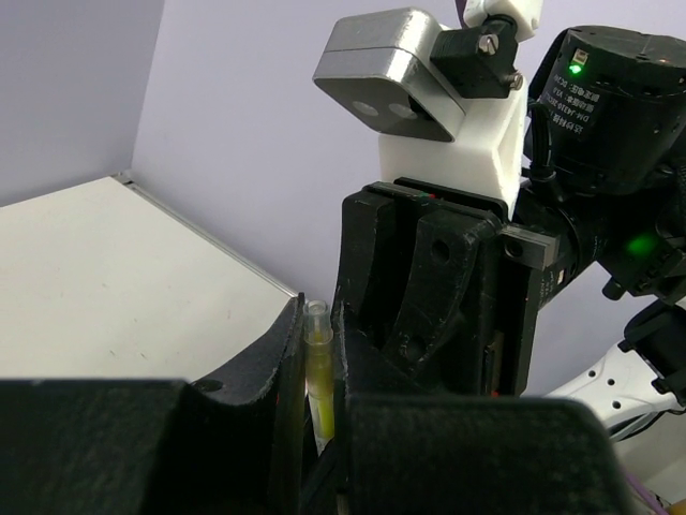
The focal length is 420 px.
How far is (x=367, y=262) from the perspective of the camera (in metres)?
0.155

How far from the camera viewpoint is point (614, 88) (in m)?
0.154

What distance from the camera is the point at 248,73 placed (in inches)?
27.09

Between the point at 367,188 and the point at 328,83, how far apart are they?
1.77 inches

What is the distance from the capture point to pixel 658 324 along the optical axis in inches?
16.05

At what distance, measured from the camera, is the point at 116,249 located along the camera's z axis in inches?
26.02

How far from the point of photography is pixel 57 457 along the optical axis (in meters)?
0.031

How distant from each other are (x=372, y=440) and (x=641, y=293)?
244 mm

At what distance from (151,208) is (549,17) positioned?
698 mm

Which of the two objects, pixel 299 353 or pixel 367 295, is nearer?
pixel 299 353

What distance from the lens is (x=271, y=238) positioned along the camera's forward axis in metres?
0.802

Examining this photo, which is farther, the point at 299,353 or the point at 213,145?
the point at 213,145

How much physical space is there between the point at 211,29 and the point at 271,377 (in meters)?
0.745

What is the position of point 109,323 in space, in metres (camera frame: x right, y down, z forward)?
(-0.310, 0.084, 0.557)

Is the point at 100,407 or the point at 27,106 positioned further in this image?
the point at 27,106

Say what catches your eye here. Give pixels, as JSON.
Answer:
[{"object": "thin yellow pen", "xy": [319, 376]}]

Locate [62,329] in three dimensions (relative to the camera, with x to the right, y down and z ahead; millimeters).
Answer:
(-349, 87, 520)

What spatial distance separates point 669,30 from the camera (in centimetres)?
49.7
